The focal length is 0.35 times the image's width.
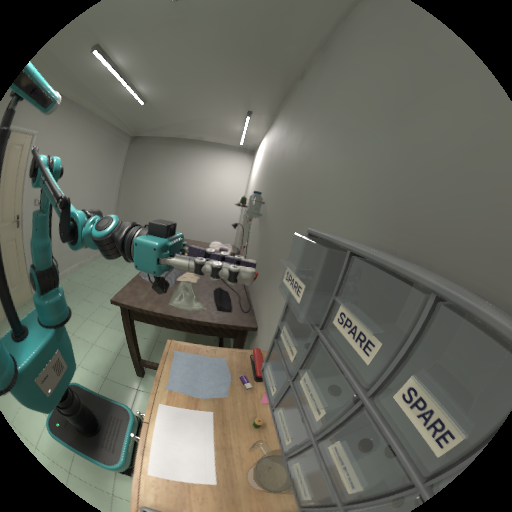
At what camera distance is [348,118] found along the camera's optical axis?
385mm

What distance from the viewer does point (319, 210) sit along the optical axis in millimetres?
535

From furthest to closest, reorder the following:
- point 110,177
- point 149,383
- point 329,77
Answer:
1. point 110,177
2. point 149,383
3. point 329,77

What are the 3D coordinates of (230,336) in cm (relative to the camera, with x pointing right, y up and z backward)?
(-15.4, -48.5, -100.4)

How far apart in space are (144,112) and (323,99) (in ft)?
8.715

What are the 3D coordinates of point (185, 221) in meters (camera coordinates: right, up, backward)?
(-1.430, 0.700, -3.419)

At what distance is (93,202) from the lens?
2.192 meters

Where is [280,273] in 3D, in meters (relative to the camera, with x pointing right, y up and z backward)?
(0.108, -0.077, -0.789)

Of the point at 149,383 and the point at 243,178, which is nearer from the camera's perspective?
the point at 149,383

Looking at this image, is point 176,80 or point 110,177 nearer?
point 176,80

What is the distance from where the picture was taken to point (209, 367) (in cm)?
58.3

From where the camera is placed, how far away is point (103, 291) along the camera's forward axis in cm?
184.0

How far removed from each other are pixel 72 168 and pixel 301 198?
314.1 cm

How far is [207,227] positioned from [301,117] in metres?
3.007

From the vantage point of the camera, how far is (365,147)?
327 mm

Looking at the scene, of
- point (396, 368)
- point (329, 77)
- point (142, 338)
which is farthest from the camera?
point (142, 338)

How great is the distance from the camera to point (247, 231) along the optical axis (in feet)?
6.767

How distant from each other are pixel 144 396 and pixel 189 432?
101.6cm

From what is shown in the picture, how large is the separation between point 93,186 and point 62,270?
151.5 centimetres

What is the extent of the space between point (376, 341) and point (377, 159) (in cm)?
37.6

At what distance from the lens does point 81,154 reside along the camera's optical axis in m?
1.484

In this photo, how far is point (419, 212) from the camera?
0.646ft

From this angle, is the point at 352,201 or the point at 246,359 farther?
the point at 246,359
